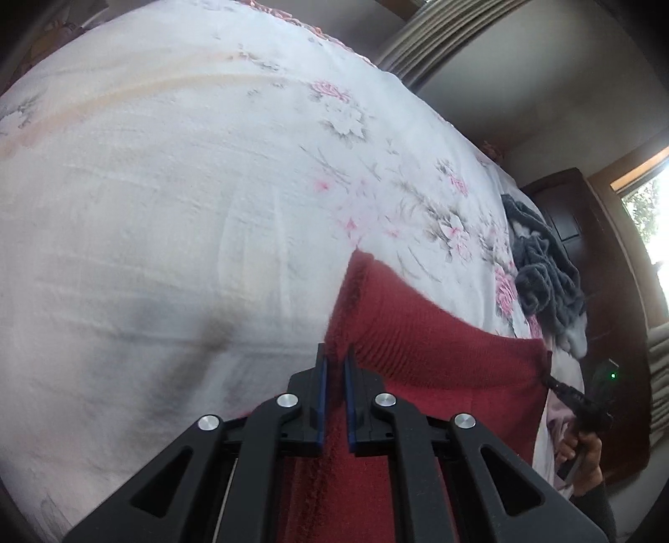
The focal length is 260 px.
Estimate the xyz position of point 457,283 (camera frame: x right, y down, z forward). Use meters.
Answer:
(0.194, 0.001, 0.383)

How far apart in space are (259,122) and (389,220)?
21.6 cm

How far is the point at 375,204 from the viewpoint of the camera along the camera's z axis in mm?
338

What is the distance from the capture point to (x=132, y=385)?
10.9 centimetres

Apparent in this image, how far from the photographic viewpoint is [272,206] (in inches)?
9.22

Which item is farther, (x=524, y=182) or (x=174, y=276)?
(x=524, y=182)

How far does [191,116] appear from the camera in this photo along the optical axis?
209 mm

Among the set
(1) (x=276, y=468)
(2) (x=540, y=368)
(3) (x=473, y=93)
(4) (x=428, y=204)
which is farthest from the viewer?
(3) (x=473, y=93)

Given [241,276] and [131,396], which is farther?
[241,276]

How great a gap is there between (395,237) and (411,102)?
647mm

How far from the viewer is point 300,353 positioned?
19.3 centimetres

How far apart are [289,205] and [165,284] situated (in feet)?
0.474

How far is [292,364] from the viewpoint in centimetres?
18.4

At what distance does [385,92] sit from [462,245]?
50.5 centimetres

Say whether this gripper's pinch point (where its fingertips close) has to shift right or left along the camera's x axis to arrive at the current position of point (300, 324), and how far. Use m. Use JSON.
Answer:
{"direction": "left", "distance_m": 0.028}

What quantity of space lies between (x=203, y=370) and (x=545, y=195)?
5.362 ft

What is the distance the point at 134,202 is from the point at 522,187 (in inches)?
64.95

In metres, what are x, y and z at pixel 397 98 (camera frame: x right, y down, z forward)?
(0.186, -0.555, 0.616)

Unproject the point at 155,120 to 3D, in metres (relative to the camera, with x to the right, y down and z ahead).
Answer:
(-0.187, -0.169, 0.179)

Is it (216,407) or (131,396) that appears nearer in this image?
(131,396)

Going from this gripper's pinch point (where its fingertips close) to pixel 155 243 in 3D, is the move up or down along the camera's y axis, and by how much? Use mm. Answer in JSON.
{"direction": "up", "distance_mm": 64}

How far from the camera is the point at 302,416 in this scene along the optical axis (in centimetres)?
7.4

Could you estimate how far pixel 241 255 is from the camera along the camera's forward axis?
19.5cm

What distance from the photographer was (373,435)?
0.065 meters

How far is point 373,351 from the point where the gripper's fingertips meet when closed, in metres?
0.036

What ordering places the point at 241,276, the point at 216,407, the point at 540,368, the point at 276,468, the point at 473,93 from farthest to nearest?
1. the point at 473,93
2. the point at 540,368
3. the point at 241,276
4. the point at 216,407
5. the point at 276,468

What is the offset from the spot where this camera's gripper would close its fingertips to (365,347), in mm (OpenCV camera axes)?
(18, 4, 23)
